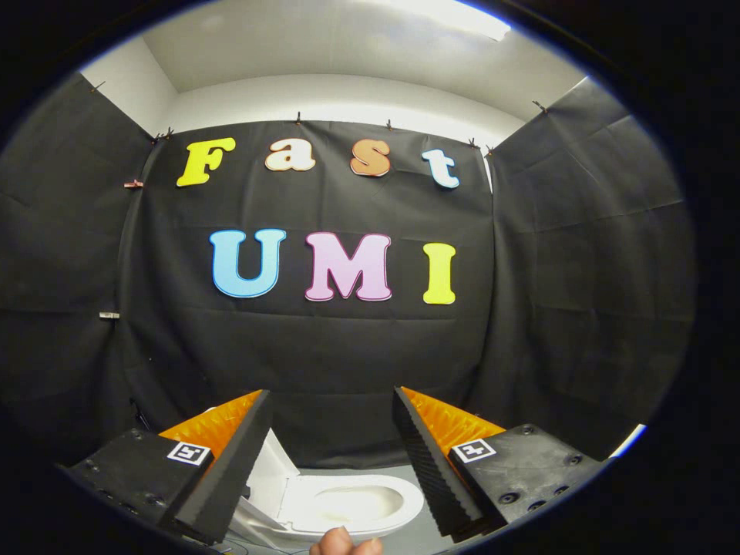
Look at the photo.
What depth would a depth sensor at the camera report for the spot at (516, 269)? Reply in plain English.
Looks like 1107 mm.
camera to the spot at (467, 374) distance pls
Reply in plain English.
Roughly 1147 mm.
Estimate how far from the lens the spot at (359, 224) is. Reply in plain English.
I'd say 1062 mm.
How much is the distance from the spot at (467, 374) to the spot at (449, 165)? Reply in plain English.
Just about 1277 mm.
